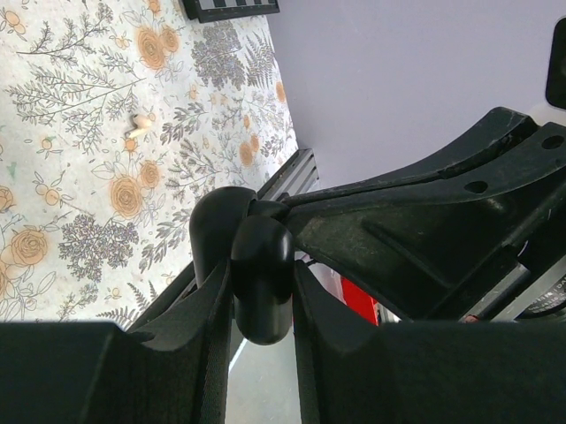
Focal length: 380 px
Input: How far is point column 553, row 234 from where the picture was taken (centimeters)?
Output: 16.1cm
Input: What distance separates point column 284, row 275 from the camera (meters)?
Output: 0.136m
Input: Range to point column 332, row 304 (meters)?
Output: 0.096m
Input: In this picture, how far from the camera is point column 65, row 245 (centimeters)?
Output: 29.9cm
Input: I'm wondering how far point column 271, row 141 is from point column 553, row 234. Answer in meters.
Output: 0.560m
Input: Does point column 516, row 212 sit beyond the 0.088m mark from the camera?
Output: Yes
